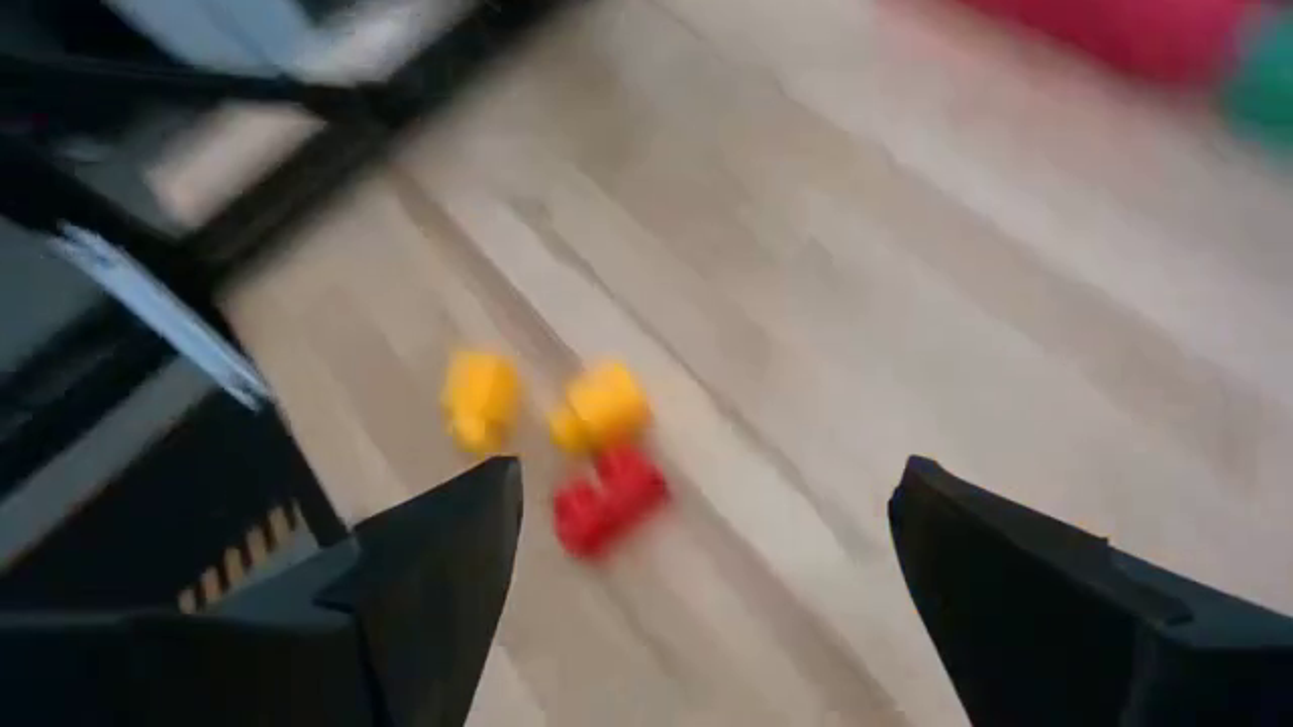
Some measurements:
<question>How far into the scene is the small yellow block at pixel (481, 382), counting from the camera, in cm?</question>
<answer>about 39 centimeters</answer>
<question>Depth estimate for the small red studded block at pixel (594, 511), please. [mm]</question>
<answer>about 349 millimeters</answer>
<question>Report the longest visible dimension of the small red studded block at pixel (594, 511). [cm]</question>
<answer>about 6 centimeters</answer>
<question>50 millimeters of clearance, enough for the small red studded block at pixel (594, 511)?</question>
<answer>yes</answer>
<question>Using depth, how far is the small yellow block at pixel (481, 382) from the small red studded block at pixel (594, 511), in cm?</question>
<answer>about 11 centimeters</answer>
